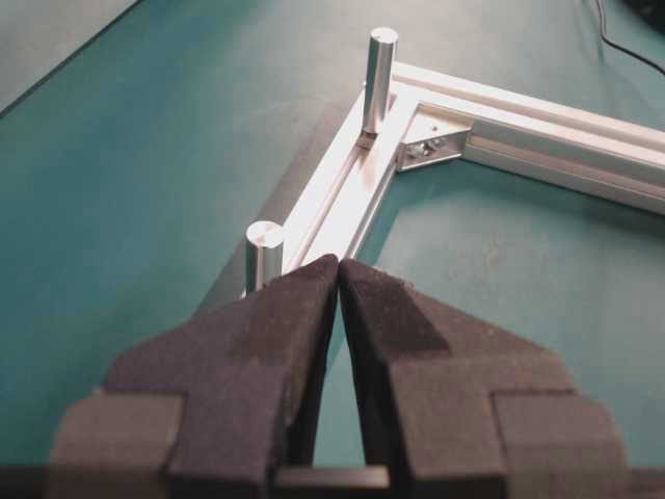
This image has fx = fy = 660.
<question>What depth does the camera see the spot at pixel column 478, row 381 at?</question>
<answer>Roughly 7.6 centimeters from the viewpoint.</answer>
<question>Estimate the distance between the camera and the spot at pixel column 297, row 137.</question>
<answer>38.0 centimeters, roughly.</answer>
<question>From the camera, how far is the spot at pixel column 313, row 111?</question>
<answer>39.9 centimeters, roughly.</answer>
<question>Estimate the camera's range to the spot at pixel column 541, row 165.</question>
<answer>Around 35.8 centimeters.</answer>
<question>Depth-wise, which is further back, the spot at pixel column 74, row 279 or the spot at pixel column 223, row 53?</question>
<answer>The spot at pixel column 223, row 53 lies farther out.</answer>
